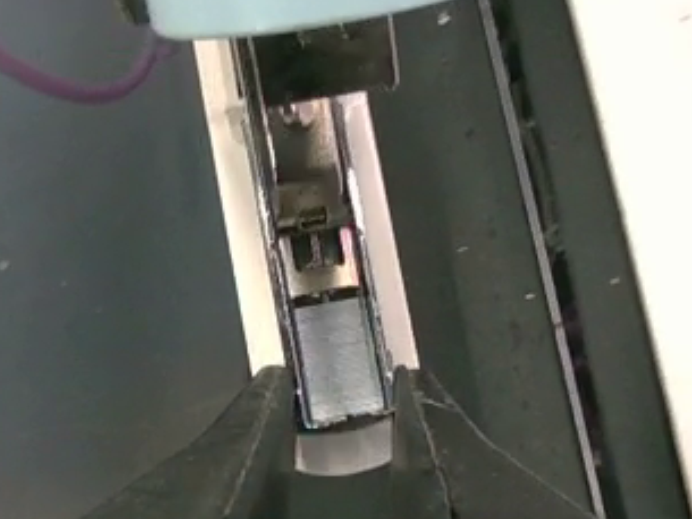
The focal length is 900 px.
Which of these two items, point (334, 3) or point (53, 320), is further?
point (53, 320)

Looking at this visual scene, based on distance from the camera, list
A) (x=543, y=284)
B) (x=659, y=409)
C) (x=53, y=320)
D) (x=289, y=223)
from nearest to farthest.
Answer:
(x=289, y=223), (x=659, y=409), (x=543, y=284), (x=53, y=320)

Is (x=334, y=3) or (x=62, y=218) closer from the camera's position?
(x=334, y=3)

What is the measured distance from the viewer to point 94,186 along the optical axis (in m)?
0.457

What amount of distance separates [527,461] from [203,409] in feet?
0.474

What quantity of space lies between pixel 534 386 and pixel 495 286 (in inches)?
1.69

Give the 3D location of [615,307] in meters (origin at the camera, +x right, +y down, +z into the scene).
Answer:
(0.102, 0.018, 0.335)

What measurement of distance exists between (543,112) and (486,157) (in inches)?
1.19

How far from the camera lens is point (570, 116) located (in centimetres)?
36.7

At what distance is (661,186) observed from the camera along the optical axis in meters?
0.340

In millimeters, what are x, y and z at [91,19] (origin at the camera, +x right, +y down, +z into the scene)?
(-140, -133, 496)

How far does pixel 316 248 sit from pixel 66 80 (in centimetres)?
38.8

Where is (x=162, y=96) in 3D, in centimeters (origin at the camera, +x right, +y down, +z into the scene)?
(-9.3, -8.3, 45.8)

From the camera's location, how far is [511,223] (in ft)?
1.184

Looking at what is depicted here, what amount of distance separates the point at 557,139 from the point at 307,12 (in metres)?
0.309

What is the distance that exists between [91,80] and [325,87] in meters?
0.385

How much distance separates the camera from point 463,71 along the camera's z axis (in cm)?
39.1

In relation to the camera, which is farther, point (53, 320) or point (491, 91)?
point (53, 320)

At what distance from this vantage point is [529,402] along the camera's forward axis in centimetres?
33.5

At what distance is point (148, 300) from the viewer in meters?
0.422

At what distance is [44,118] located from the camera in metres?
0.487

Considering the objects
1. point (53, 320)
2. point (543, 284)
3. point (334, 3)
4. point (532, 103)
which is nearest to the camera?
point (334, 3)

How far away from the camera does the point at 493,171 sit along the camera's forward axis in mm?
371
